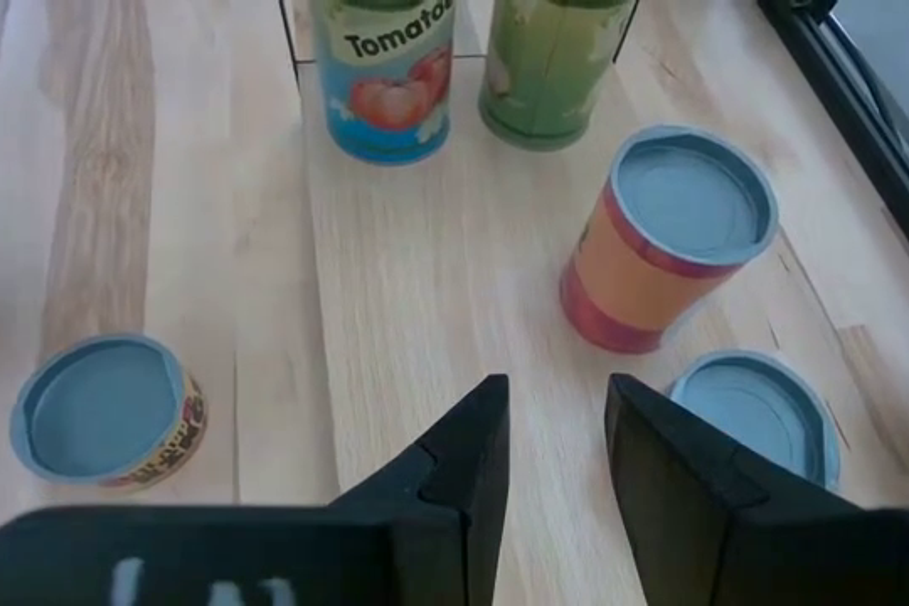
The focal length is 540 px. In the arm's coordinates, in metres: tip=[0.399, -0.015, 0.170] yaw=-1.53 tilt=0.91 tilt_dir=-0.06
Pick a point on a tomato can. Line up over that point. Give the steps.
Tomato can: at (381, 76)
Where the gripper would land: (490, 525)
Offset right in the picture: about -0.063 m
Offset up in the picture: about 0.171 m
Picture right, in the arm's axes = (cos(yaw), sin(yaw)) = (cos(-1.53), sin(-1.53)) = (0.041, -0.999)
Picture up, in the arm's axes = (-sin(yaw), cos(yaw)) = (0.999, 0.041)
Move = offset right * picture right + offset up * picture up = -0.063 * (0.041, -0.999) + 0.171 * (0.999, 0.041) = (0.168, 0.070) m
New position = tip + move = (0.399, -0.015) + (0.168, 0.070) = (0.567, 0.055) m
Length of the move = sqrt(0.168^2 + 0.070^2) = 0.182 m
Lined up before moving (within 0.02 m)? 0.182 >= 0.02, so no
